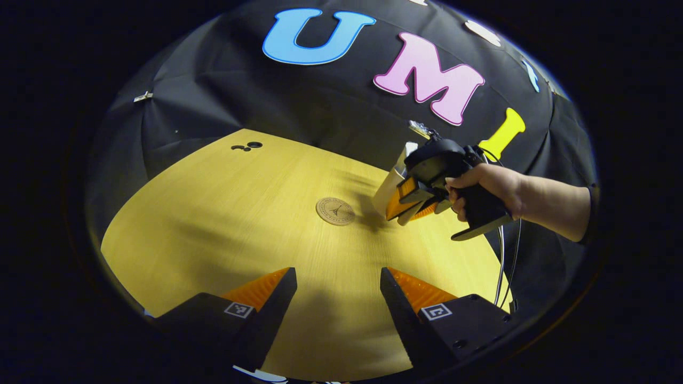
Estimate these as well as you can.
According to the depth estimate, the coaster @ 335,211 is 38.2 cm from the camera.
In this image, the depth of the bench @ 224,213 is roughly 26.7 cm.
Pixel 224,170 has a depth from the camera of 35.3 cm.
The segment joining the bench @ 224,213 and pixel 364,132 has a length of 48.6 cm.
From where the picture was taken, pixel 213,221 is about 24.4 cm away.
